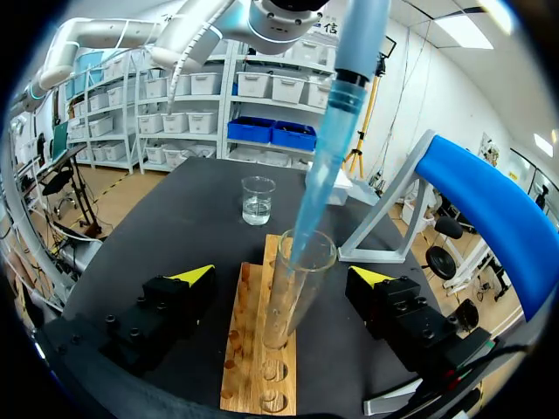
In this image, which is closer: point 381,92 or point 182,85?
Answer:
point 182,85
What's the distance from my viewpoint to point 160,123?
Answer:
1.63 m
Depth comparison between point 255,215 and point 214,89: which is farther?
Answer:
point 214,89
